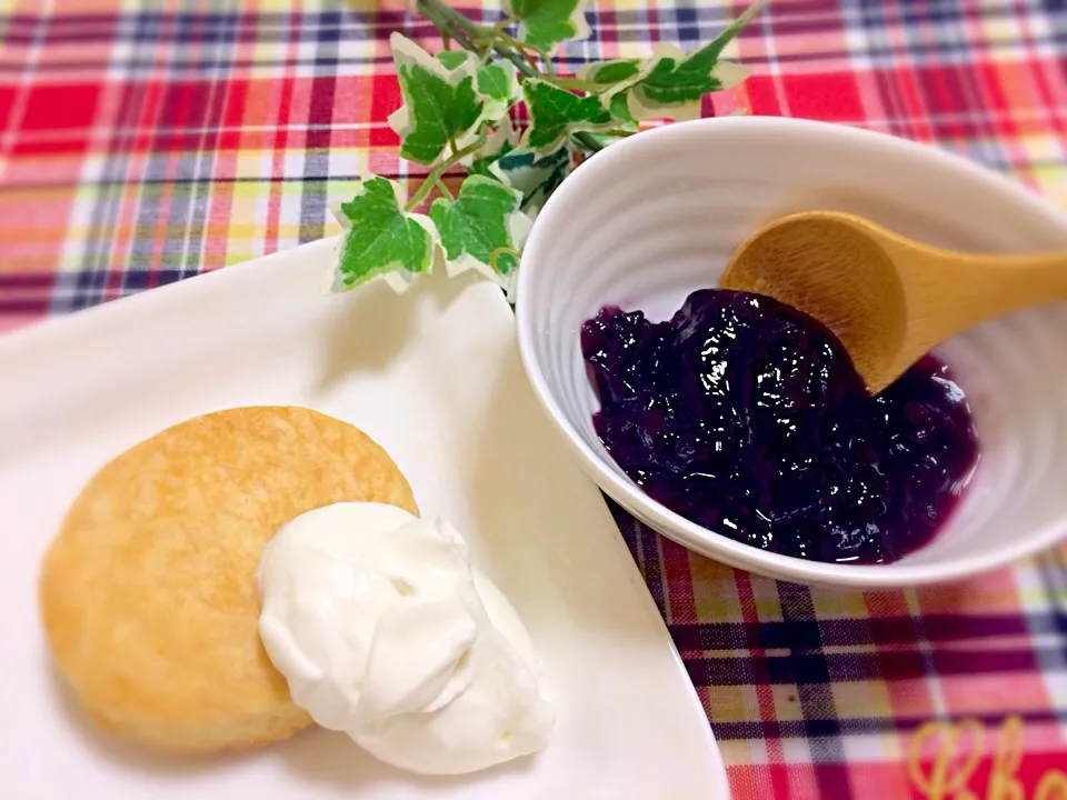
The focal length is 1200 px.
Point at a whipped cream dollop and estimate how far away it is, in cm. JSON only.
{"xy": [399, 640], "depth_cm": 22.1}
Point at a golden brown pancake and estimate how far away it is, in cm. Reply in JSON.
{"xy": [193, 570], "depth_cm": 23.5}
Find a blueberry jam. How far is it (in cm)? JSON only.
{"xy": [778, 429], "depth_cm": 23.7}
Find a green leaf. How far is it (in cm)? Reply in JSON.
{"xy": [432, 101], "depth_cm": 26.5}
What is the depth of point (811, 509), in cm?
23.3
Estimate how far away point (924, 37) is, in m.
0.351
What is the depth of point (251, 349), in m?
0.270
